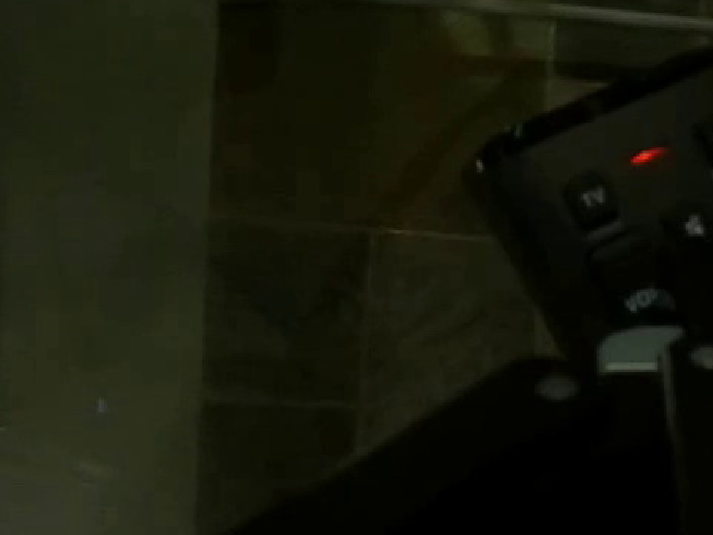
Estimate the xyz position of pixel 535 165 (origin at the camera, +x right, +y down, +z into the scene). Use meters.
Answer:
(0.028, -0.016, 0.170)

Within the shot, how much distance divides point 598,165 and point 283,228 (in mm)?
801

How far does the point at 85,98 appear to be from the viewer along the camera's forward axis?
0.208m

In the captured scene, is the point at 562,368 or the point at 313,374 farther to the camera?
the point at 313,374

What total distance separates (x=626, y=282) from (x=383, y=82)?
32.99 inches

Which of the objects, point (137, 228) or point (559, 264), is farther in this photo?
point (137, 228)

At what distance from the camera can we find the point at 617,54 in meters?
0.997

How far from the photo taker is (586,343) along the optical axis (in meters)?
0.166

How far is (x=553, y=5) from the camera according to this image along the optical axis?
3.227ft

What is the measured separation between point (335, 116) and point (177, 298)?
0.785m

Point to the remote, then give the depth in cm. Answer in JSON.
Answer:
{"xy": [651, 199], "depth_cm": 16.7}

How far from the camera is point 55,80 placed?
20.8 cm

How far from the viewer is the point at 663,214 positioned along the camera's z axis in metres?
0.166

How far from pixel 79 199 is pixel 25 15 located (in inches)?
1.40

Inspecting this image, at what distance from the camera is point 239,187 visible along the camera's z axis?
965 millimetres

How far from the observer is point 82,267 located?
0.205m

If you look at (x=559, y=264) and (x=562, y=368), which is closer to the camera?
(x=562, y=368)

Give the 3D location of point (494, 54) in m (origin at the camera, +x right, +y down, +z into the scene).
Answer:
(0.128, -0.199, 0.993)
